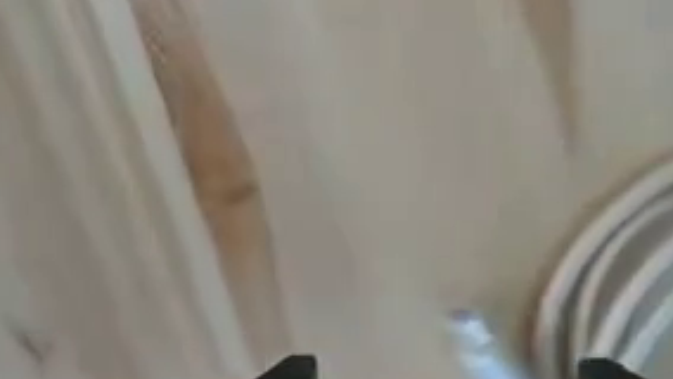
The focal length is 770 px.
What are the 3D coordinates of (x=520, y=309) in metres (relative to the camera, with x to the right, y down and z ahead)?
(0.055, 0.036, 0.226)

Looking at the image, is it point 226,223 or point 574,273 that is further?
point 574,273

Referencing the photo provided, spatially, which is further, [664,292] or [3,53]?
[664,292]

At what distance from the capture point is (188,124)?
206 mm

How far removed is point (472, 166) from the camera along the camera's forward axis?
8.73 inches

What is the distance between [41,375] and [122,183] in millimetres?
54

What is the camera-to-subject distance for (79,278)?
0.201 meters

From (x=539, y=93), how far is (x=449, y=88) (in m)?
0.028

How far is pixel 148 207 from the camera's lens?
0.205m

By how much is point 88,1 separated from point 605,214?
0.156m

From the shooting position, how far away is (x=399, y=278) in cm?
21.8

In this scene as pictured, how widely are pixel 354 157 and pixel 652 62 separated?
9.7 cm

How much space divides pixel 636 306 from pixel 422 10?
112 mm

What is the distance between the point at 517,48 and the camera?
0.223 metres

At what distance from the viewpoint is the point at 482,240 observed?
0.731 feet

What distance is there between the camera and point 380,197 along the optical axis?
8.53 inches

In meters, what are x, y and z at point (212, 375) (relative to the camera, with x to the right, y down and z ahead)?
(-0.034, 0.051, 0.209)

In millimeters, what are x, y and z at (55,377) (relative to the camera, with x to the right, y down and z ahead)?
(-73, 49, 201)

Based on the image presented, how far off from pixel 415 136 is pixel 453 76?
2.0 cm

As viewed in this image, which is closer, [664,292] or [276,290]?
[276,290]

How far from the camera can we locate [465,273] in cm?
22.2
